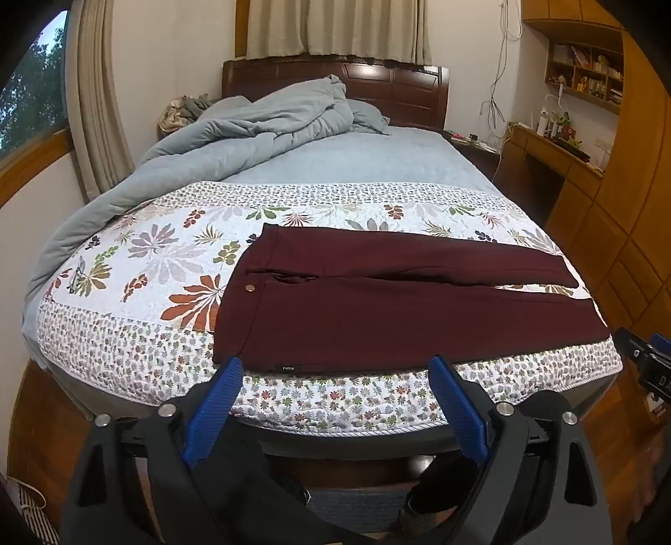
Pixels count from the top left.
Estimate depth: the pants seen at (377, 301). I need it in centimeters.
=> The depth is 42.7 centimeters.
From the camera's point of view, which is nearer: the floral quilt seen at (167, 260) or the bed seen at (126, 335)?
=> The bed sits closer.
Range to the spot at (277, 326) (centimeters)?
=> The camera is 39.6 centimeters from the spot at (277, 326).
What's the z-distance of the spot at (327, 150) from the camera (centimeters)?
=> I'd say 113.2 centimeters.
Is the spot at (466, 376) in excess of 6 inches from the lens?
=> Yes
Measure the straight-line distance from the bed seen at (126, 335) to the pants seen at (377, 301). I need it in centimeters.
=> My estimate is 47.9 centimeters.
